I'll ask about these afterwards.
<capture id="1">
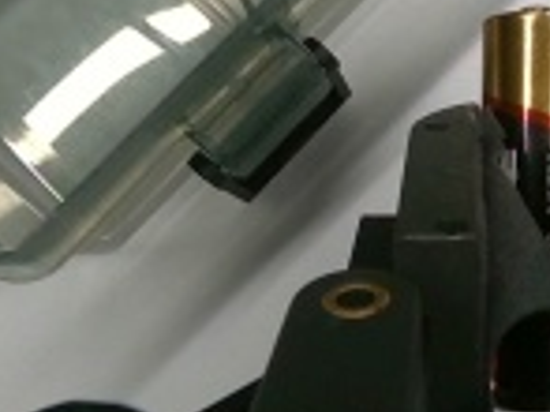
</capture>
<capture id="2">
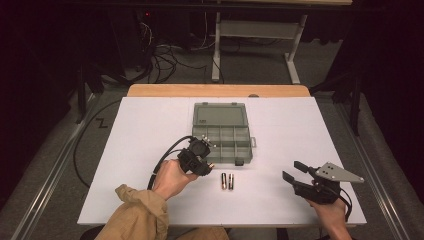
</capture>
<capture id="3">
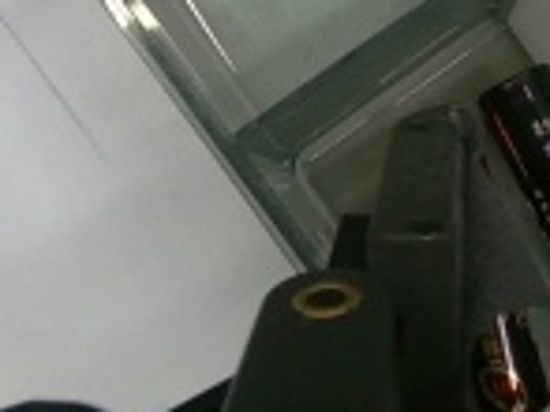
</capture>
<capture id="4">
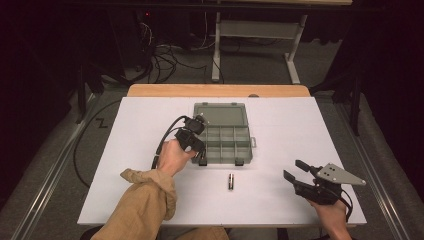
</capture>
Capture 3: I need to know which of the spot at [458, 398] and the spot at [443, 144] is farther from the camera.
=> The spot at [443, 144]
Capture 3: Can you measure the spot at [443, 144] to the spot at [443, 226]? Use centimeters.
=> 2.7 cm
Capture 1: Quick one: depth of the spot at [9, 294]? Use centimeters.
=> 21.2 cm
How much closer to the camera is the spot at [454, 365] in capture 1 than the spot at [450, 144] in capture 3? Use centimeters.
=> 3.0 cm
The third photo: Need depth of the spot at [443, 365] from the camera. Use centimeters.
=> 8.1 cm
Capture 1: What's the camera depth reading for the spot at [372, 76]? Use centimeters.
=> 19.4 cm
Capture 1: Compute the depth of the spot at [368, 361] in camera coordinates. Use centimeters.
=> 6.5 cm
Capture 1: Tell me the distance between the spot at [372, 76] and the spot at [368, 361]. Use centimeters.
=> 13.7 cm
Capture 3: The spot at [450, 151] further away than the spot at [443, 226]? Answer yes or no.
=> Yes
